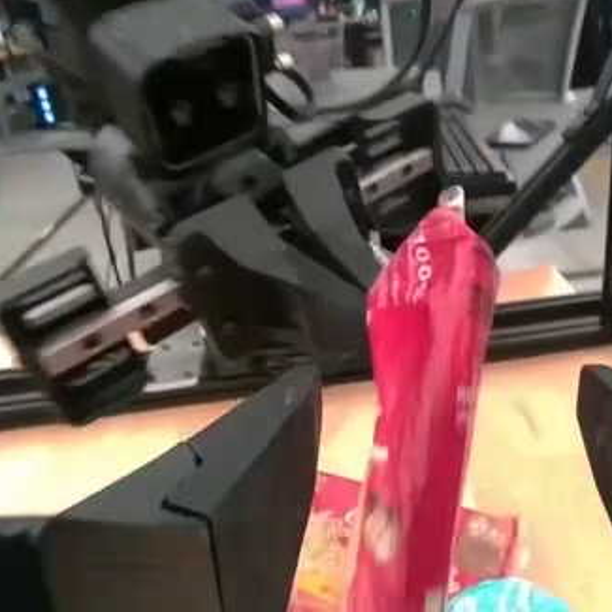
In the tool frame, what's the up-or-down component of the offset to the bag located at (426, 386) from the tool axis? Answer in a sentence. Answer: Shift 1.3cm down to line up.
How far to the side of the end effector does the bag located at (426, 386) lie? Tell me briefly. Answer: Probably 0.3cm to the left.
Tell me how far into the scene the bag located at (426, 386) sits, measured from the camera. Tell me briefly. Answer: About 13.5cm from the camera.
